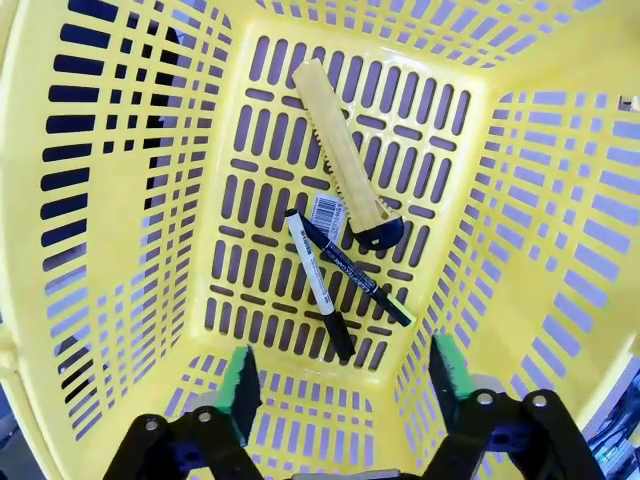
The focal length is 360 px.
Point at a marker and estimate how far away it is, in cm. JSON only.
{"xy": [390, 304], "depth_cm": 28.0}
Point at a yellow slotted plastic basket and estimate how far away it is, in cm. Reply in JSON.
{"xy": [158, 147], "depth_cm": 18.5}
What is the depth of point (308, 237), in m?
0.271
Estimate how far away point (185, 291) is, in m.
0.281
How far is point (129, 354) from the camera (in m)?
0.213
